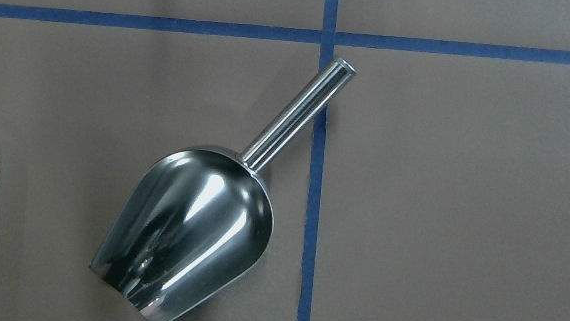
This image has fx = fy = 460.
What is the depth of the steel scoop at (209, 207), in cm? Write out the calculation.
True size ~ 23.1 cm
Edges: (126, 297), (345, 62)
Apparent size = sqrt((345 - 126)**2 + (297 - 62)**2) = 321 px
Depth = focal length * true size / apparent size = 460 * 23.1 / 321 = 33.1 cm
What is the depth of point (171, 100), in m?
0.353
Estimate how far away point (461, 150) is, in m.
0.354
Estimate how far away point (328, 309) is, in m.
0.355
